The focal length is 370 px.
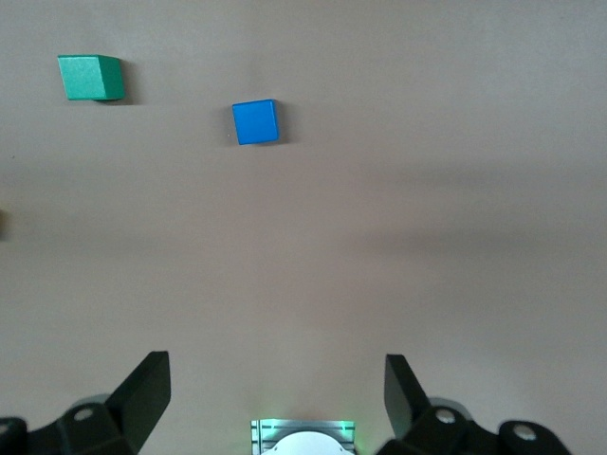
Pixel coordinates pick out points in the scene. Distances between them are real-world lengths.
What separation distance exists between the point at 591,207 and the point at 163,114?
0.629 metres

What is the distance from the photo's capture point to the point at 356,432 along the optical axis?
69.8cm

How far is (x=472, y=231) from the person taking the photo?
55.2 cm

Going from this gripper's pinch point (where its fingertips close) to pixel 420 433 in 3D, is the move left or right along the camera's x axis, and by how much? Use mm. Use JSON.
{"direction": "right", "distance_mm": 42}

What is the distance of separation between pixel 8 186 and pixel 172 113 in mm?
272

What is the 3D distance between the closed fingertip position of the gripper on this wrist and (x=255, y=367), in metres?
0.518

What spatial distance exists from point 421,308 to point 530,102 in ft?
1.112

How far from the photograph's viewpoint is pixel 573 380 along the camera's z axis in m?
0.652

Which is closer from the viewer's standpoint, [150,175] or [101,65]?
[101,65]

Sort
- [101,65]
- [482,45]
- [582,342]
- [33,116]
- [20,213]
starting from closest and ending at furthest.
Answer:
1. [101,65]
2. [482,45]
3. [33,116]
4. [20,213]
5. [582,342]

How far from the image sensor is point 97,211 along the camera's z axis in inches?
21.36

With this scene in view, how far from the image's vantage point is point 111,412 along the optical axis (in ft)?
0.367

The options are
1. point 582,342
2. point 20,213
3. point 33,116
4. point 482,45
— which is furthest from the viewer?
point 582,342

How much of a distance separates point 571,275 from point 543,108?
0.891 ft

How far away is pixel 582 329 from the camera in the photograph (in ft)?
2.013

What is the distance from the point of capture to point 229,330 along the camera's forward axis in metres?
0.615

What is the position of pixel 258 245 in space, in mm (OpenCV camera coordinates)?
(-72, 26, 561)

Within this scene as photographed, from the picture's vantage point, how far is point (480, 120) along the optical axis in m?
0.496

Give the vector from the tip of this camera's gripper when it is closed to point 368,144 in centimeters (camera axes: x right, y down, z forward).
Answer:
(9.7, -17.7, 34.4)

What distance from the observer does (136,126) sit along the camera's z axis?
49.9cm

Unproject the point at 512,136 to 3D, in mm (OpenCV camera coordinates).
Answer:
(286, -127, 503)

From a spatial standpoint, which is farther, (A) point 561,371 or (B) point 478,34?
(A) point 561,371

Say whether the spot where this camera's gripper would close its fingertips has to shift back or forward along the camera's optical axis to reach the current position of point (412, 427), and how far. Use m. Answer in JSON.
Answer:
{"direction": "back", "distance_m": 0.059}

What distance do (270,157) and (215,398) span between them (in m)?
0.452

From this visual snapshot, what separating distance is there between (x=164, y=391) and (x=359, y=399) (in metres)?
0.600

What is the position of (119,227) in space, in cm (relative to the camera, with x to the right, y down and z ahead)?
(-28.2, -0.2, 55.1)

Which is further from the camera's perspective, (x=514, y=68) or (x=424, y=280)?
(x=424, y=280)
